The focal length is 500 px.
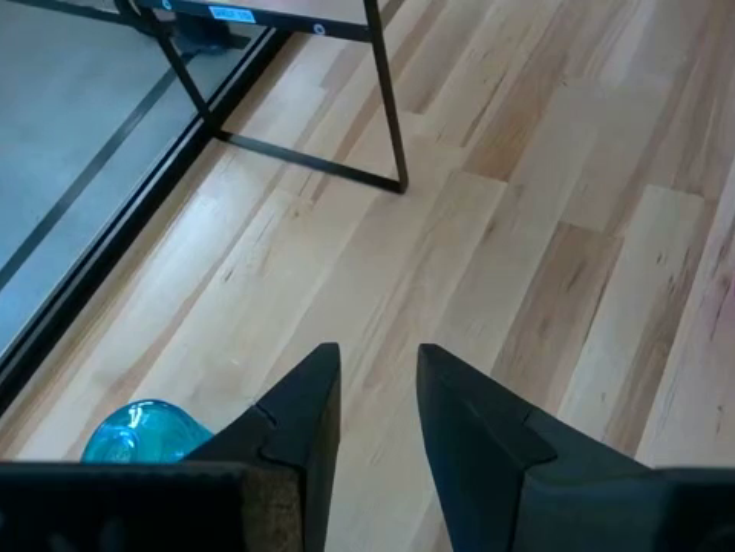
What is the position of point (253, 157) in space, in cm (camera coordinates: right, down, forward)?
(-10.4, -10.8, 44.7)

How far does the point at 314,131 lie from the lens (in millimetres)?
447

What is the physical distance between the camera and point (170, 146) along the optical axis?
1.494 feet

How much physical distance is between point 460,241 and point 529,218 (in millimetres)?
51

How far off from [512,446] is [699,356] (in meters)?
0.292

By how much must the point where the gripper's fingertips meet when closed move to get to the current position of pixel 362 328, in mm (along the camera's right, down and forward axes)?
(-8, 17, 237)

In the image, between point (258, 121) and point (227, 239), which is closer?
point (227, 239)

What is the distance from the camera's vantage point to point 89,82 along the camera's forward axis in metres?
2.077

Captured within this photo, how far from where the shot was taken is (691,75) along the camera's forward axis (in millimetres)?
393

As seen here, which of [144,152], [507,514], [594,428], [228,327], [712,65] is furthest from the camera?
[144,152]

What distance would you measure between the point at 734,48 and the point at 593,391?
0.302 m

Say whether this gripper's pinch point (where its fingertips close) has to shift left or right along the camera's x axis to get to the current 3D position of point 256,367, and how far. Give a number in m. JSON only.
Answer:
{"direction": "left", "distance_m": 0.083}

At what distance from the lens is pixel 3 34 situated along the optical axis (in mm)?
2439

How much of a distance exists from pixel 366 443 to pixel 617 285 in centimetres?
18.9

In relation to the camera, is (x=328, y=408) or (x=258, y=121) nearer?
(x=328, y=408)

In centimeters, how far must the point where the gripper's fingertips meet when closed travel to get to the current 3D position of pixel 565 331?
24.1

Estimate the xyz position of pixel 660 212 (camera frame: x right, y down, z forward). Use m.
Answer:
(0.198, -0.043, 0.345)

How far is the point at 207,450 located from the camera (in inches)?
2.41

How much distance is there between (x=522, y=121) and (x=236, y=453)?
15.73 inches

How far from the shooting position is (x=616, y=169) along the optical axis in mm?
367

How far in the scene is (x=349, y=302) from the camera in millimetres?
358

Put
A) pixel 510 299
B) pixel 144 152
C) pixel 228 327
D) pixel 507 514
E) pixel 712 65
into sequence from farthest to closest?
pixel 144 152, pixel 712 65, pixel 228 327, pixel 510 299, pixel 507 514

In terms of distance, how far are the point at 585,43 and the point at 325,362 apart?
1.455ft

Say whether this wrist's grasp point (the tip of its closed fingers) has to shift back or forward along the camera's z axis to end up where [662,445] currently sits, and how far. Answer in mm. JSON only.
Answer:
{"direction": "forward", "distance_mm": 169}

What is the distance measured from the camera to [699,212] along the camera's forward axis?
1.113ft

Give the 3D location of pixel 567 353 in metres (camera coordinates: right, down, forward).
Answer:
(0.123, 0.048, 0.312)

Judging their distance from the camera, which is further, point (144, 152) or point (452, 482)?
point (144, 152)
